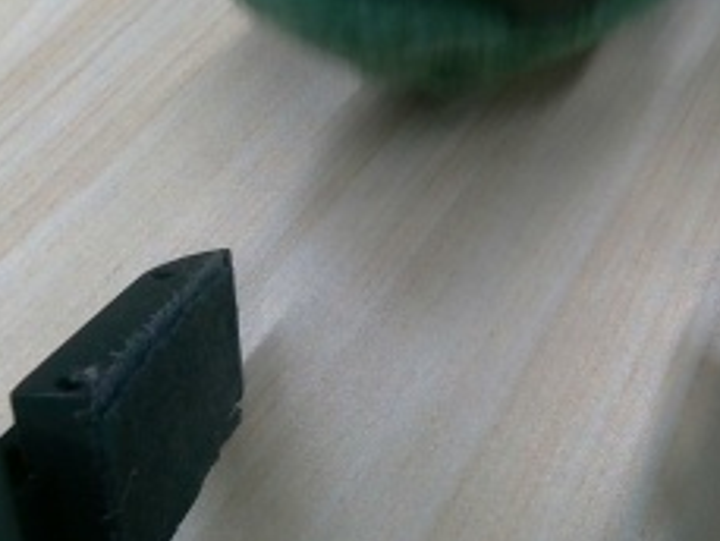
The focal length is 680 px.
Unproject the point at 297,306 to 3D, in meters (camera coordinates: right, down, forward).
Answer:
(-0.010, 0.006, 0.112)

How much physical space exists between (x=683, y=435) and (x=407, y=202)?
0.058 meters

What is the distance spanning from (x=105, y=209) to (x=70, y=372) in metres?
0.067

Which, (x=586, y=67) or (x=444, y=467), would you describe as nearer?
(x=444, y=467)

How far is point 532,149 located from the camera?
0.396 ft

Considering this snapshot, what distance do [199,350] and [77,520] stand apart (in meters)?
0.024

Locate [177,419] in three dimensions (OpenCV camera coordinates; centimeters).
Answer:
(-1.9, 1.6, 7.5)

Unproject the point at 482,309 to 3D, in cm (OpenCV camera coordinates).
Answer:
(2.0, 0.6, 10.8)

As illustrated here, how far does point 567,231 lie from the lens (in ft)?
0.369

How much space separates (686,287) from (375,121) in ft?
0.205

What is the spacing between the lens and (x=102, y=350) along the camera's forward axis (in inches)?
2.62

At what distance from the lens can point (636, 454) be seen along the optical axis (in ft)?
0.313

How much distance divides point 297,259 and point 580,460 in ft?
0.180

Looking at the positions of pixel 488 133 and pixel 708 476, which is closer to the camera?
pixel 708 476

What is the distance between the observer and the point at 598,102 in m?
0.124

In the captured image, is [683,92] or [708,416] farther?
[683,92]

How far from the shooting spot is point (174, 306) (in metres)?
0.076

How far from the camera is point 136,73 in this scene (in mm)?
138

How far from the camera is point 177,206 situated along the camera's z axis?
0.403 ft

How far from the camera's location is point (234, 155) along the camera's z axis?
4.99 inches
